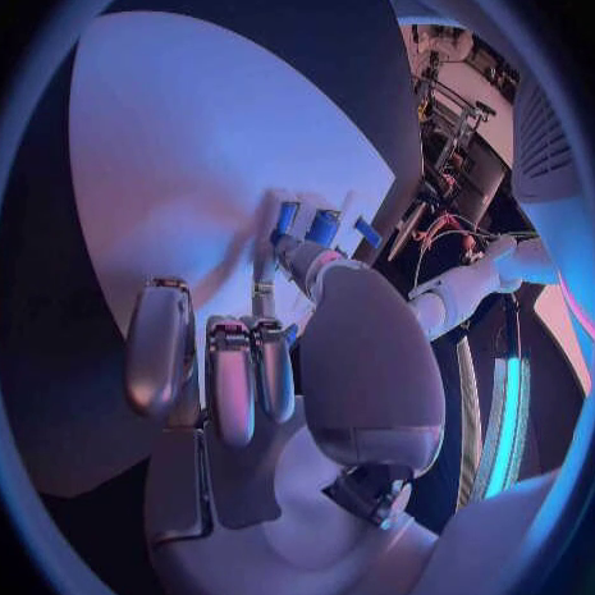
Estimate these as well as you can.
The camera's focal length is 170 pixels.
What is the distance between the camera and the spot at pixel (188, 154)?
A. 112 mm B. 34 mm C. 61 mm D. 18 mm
C

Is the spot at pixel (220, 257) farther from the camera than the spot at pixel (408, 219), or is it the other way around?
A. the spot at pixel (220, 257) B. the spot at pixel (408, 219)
B

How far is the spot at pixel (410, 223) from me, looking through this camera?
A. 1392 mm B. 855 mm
A

